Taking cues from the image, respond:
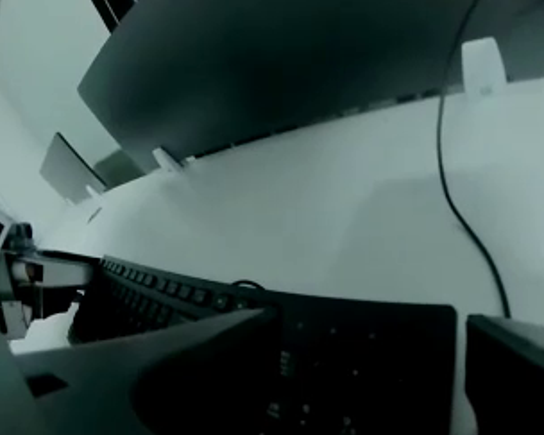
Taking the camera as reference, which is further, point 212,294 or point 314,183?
point 314,183

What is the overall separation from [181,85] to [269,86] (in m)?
0.147

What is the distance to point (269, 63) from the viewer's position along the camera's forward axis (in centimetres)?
28.1

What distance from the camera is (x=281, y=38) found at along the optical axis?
249 millimetres

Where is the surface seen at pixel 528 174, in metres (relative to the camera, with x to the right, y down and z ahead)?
(0.155, -0.023, 0.113)

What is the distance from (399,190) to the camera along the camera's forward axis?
17.7 centimetres

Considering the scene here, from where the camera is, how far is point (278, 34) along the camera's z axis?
24.7 centimetres

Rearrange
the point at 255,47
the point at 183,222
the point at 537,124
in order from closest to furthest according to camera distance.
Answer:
the point at 537,124
the point at 255,47
the point at 183,222

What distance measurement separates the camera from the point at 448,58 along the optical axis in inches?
7.06

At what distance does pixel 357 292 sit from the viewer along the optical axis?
0.494 ft

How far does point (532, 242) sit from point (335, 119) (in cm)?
26.6

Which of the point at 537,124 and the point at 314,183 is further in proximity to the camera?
the point at 314,183

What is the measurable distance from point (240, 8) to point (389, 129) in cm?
20.2

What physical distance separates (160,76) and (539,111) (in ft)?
1.535

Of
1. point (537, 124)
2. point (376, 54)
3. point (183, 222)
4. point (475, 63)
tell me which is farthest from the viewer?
point (183, 222)

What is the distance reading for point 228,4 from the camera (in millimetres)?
244

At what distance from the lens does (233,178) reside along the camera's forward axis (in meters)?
0.364

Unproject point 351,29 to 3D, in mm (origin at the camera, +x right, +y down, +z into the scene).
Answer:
(63, -175, 207)

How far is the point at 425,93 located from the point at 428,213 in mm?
159

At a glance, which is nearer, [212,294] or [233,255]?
[212,294]

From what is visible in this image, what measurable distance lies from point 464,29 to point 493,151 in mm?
117

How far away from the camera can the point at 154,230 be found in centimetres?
41.2

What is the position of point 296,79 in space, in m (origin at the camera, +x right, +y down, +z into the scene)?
(0.020, -0.154, 0.282)
